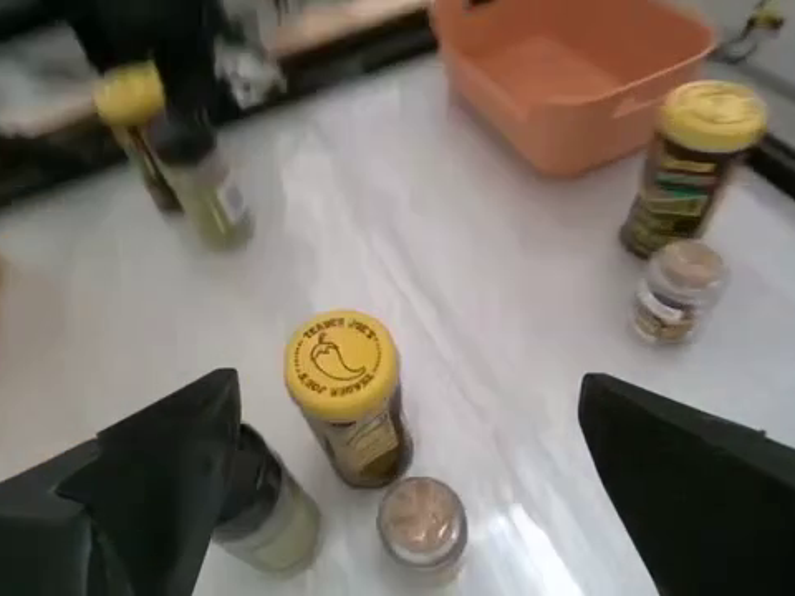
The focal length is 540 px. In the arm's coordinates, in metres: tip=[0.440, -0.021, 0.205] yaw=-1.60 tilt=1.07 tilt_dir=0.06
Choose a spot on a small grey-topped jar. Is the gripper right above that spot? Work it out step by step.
Small grey-topped jar: at (419, 510)
Where the gripper would land: (447, 576)
Error right in the image ~ -0.009 m
Error up in the image ~ 0.022 m
Image right, in the arm's axes = (cos(yaw), sin(yaw)) = (cos(-1.60), sin(-1.60)) = (-0.029, -1.000)
Image up, in the arm's axes = (-sin(yaw), cos(yaw)) = (1.000, -0.029)
Move = error right * image right + error up * image up = -0.009 * (-0.029, -1.000) + 0.022 * (1.000, -0.029) = (0.022, 0.008) m
New position = tip + move = (0.440, -0.021) + (0.022, 0.008) = (0.462, -0.013) m
Distance to move = sqrt(0.022**2 + 0.008**2) = 0.023 m
Lined up (within 0.02 m)? 0.023 >= 0.02, so no
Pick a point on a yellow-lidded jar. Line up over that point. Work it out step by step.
Yellow-lidded jar: at (343, 358)
Where the gripper would land: (447, 576)
Error right in the image ~ -0.034 m
Error up in the image ~ 0.069 m
Image right, in the arm's axes = (cos(yaw), sin(yaw)) = (cos(-1.60), sin(-1.60)) = (-0.029, -1.000)
Image up, in the arm's axes = (-sin(yaw), cos(yaw)) = (1.000, -0.029)
Move = error right * image right + error up * image up = -0.034 * (-0.029, -1.000) + 0.069 * (1.000, -0.029) = (0.070, 0.032) m
New position = tip + move = (0.440, -0.021) + (0.070, 0.032) = (0.510, 0.011) m
Distance to move = sqrt(0.070**2 + 0.032**2) = 0.077 m
Already lined up (within 0.02 m)? 0.077 >= 0.02, so no
